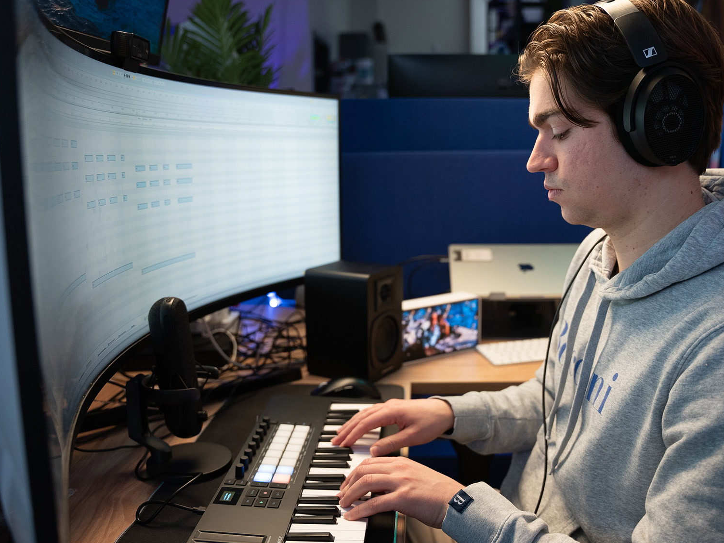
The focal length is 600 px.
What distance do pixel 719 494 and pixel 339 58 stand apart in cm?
560

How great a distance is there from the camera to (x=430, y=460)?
5.17 feet

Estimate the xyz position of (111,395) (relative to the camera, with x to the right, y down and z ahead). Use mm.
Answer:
(-438, 218, 1093)

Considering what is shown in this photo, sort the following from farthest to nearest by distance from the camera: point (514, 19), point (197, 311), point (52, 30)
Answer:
point (514, 19) > point (197, 311) > point (52, 30)

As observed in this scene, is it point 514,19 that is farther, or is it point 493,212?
point 514,19

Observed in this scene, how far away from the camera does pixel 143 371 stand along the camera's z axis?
1.18 meters

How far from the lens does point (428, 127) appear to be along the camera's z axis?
1.63 m

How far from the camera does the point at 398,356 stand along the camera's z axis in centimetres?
123

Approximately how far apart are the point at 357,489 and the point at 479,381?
1.68ft

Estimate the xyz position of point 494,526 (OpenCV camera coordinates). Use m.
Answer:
(0.15, 0.28, 0.65)

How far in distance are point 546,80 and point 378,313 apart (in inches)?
22.5

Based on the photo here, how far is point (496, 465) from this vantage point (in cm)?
161

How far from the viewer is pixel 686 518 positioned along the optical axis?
53 centimetres

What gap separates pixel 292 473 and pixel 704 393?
0.48 metres

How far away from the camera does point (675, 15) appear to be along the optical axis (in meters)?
0.68

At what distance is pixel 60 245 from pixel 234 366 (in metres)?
0.78

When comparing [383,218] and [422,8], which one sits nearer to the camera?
[383,218]

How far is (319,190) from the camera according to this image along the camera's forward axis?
1.35m

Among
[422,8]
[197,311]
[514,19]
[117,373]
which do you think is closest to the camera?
[197,311]

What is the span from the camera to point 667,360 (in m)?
0.62

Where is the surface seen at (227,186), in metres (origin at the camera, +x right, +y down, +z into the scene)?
(-0.23, -0.15, 1.07)

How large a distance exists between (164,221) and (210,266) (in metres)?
0.15

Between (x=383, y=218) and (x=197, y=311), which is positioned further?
(x=383, y=218)
